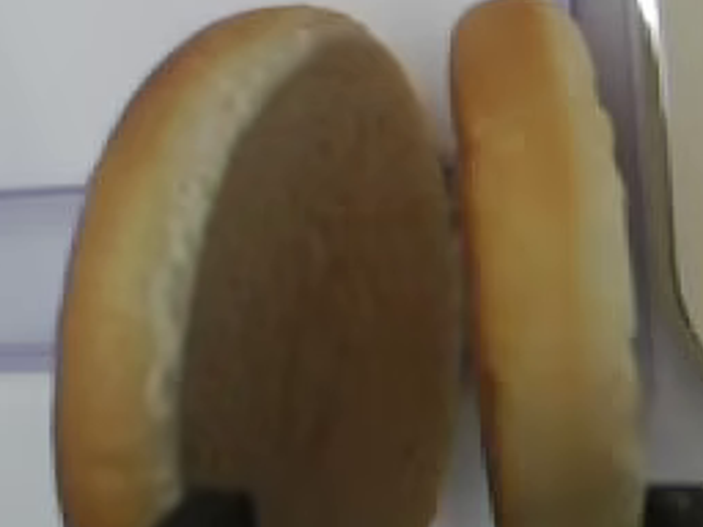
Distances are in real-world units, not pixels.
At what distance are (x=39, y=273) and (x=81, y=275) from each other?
4.51 inches

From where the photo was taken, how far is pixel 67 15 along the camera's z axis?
23.7 centimetres

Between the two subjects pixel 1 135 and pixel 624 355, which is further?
pixel 1 135

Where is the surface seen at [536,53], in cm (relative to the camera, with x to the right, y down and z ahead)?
(2.1, -2.4, 15.2)

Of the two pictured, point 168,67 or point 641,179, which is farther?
point 641,179

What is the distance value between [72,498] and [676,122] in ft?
0.358

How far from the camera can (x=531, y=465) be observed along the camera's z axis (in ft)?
0.434

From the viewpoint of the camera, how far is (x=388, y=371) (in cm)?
19.3

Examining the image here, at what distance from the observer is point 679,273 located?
0.189m

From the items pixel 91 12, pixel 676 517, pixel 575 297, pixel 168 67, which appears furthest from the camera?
pixel 91 12

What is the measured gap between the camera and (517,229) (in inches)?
5.30

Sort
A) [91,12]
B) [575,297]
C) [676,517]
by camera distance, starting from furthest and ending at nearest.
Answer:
[91,12] > [575,297] > [676,517]

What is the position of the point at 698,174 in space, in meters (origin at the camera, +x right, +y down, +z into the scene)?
(0.053, -0.014, 0.203)

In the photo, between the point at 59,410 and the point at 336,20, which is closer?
the point at 59,410

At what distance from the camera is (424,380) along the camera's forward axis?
0.668ft

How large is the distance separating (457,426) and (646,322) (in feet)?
0.128

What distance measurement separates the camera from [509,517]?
5.36 inches

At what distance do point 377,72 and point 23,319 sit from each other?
4.07 inches

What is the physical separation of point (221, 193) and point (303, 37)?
1.14 inches

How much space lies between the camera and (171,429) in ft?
0.464

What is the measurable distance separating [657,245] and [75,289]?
0.086 metres

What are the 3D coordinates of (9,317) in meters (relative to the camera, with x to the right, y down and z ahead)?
(-0.064, 0.010, 0.257)

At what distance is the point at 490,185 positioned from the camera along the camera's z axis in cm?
13.9
